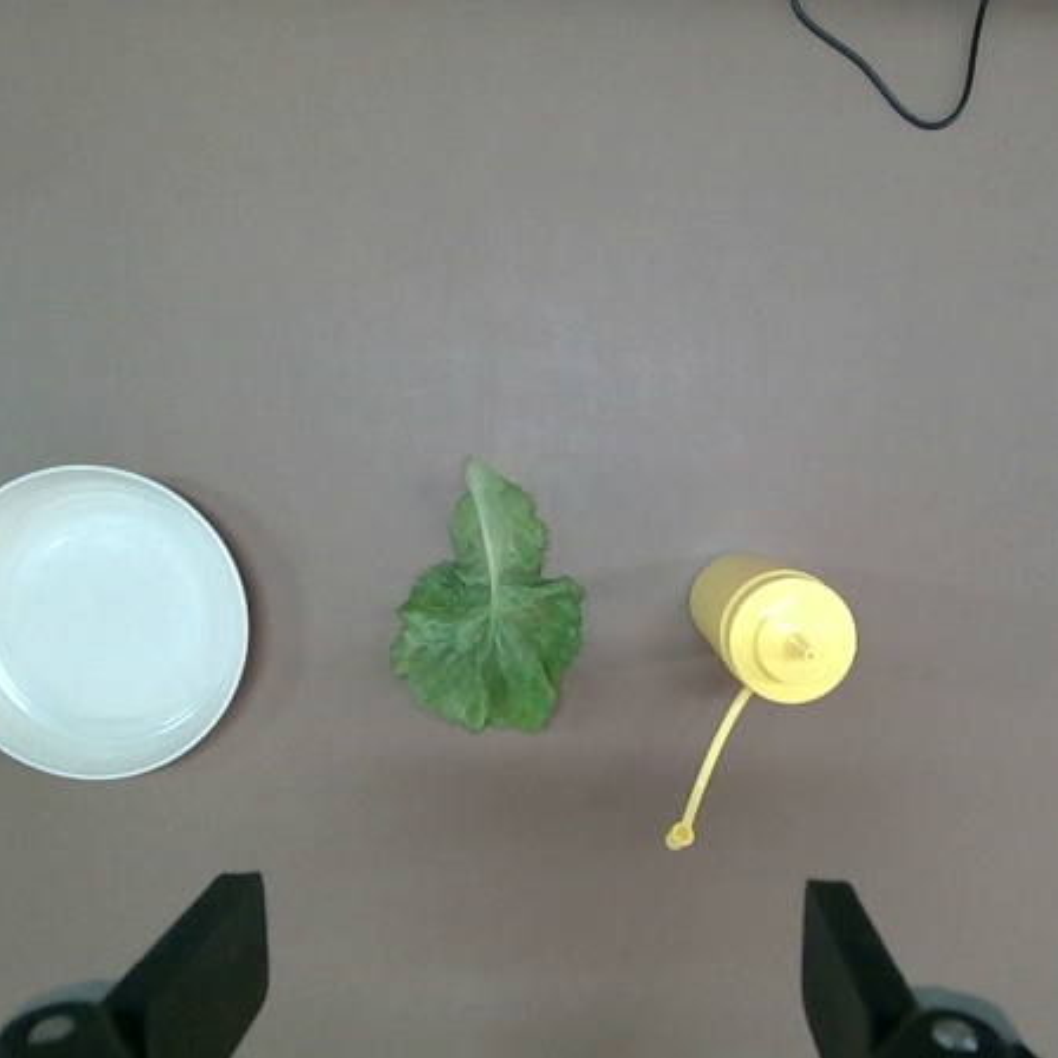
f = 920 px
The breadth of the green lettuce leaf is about 11.2 cm.
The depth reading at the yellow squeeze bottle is 42.7 cm.
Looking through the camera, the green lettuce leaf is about 58.1 cm away.
